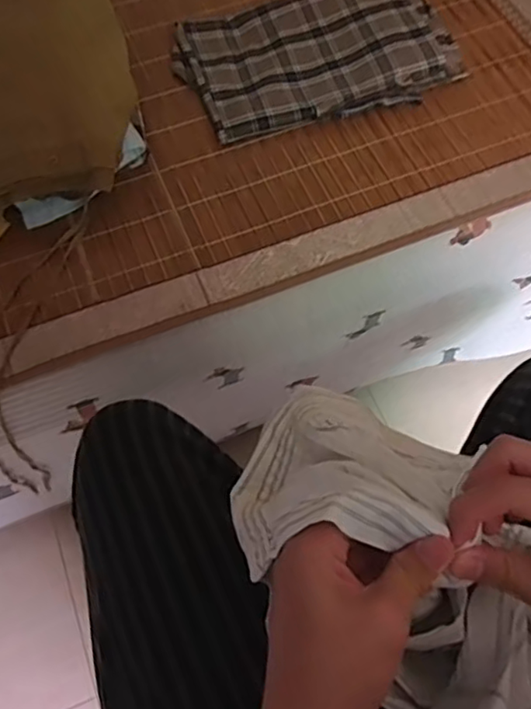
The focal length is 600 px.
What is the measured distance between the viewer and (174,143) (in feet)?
2.440

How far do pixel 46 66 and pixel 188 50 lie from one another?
0.778ft

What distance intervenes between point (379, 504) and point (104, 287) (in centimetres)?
43.8

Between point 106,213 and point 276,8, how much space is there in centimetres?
38.0

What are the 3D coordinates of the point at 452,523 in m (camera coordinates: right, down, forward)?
(0.101, 0.091, 0.327)

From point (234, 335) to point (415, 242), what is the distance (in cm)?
23.7

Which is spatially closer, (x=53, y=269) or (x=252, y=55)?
(x=53, y=269)

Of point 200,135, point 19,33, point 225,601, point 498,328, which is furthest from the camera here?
point 498,328

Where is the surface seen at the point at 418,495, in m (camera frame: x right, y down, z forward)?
(0.090, 0.083, 0.357)

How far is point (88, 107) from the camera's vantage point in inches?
24.54

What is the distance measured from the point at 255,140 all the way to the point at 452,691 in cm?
61.2

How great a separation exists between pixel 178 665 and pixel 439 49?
0.735 meters

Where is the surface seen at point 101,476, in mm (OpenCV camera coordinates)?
(-145, 108, 529)

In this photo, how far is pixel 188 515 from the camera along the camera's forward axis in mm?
496

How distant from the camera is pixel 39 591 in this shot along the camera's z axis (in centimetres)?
100.6

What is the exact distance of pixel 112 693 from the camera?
45.1cm

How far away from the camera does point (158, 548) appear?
0.474 metres

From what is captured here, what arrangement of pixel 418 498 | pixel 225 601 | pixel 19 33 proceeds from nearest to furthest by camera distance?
1. pixel 418 498
2. pixel 225 601
3. pixel 19 33

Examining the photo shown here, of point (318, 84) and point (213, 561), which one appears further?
point (318, 84)

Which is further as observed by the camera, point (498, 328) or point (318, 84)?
point (498, 328)

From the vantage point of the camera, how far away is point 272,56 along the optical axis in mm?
776

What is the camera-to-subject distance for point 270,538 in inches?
14.02

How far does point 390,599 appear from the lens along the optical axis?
297mm
